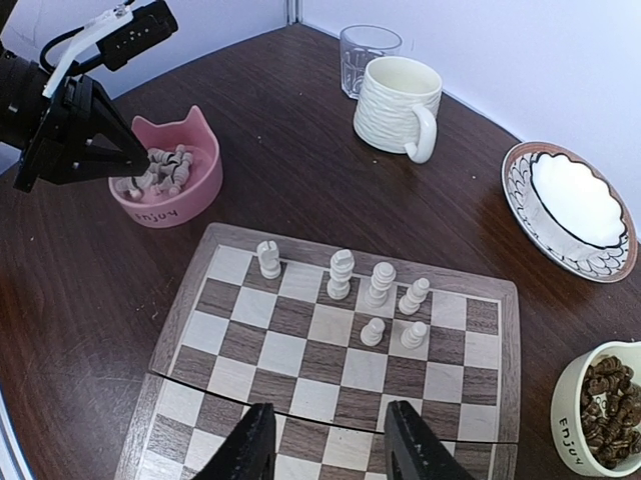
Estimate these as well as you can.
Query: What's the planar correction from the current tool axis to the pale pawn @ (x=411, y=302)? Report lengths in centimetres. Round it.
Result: right 6 centimetres / down 6 centimetres
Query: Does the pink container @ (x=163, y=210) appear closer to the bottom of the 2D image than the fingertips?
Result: no
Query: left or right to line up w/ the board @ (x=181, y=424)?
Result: left
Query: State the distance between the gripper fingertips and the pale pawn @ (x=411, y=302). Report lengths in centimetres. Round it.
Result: about 17 centimetres
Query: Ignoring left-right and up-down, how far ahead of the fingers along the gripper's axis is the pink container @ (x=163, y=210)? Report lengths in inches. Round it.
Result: about 9 inches
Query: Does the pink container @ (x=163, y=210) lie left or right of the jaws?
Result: left
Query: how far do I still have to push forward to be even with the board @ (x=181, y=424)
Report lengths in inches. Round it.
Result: about 3 inches
